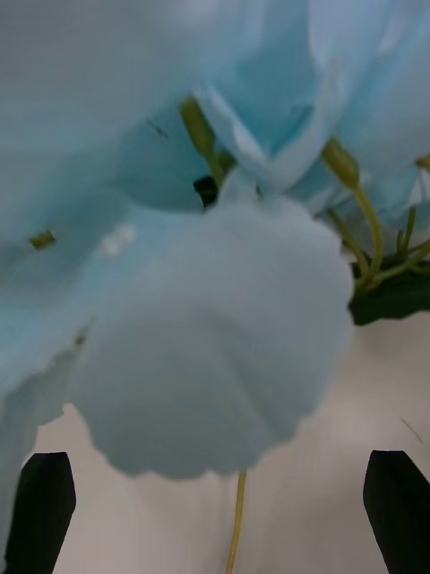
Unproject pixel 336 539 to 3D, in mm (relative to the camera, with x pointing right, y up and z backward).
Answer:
(55, -109, -151)

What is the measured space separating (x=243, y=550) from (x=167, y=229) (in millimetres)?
181

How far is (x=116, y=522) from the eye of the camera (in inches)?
7.12

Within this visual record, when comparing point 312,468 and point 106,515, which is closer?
point 312,468

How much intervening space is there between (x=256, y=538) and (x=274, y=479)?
0.113 ft

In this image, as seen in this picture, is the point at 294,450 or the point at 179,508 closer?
the point at 294,450

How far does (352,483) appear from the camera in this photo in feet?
0.471

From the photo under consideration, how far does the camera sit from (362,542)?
14.8 centimetres

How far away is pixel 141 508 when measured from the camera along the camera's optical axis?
0.175 metres

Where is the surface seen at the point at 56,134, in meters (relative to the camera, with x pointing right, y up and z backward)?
(-0.018, 0.018, -0.041)

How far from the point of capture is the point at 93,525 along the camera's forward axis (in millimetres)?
186

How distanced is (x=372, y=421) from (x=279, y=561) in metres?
0.085

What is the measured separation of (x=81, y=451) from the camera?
0.580ft

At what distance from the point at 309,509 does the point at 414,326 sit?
0.092 m

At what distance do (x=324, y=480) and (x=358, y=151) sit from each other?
14.0 cm

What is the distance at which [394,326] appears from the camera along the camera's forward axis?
0.127m

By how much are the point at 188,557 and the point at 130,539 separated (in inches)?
1.25

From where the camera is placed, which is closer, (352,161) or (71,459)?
(352,161)

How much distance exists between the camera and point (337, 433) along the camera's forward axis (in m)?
0.141

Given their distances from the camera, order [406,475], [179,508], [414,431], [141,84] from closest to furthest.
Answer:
[141,84], [406,475], [414,431], [179,508]

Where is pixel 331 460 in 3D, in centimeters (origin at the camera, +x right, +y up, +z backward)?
(5.0, -7.1, -14.4)

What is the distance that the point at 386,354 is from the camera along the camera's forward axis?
5.10 inches

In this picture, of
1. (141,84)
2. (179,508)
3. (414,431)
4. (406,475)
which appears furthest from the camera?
(179,508)
